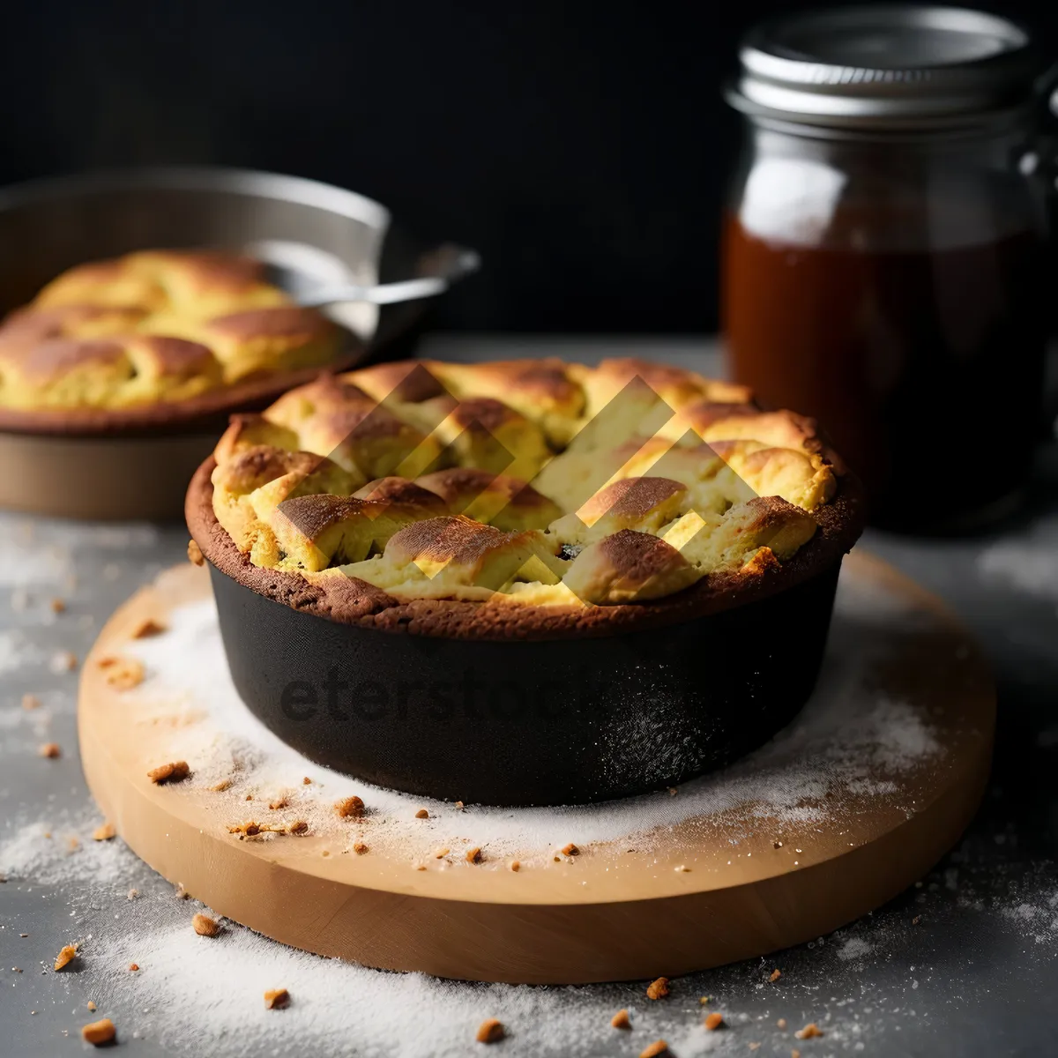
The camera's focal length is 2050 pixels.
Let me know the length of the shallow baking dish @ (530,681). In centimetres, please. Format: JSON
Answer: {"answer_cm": 15.3}
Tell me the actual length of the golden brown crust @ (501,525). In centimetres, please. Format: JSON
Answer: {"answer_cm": 18.3}
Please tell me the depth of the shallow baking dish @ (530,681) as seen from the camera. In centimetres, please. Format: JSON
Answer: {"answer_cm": 52.4}
